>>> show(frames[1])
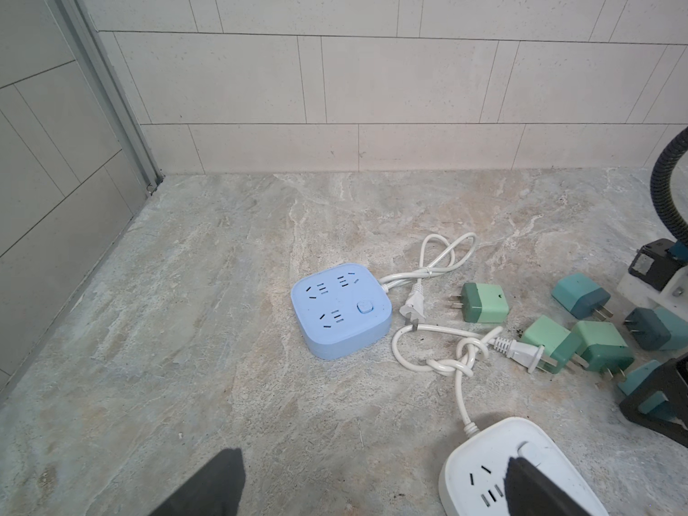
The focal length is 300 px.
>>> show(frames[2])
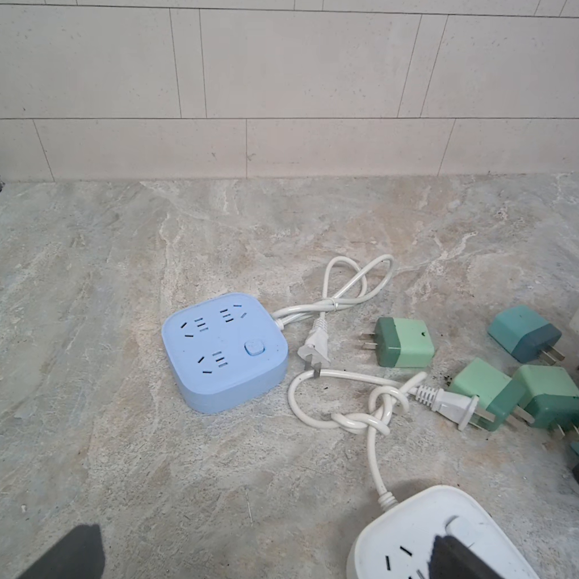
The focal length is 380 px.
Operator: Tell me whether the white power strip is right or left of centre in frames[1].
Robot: right
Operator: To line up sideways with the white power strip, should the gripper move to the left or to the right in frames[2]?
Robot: right
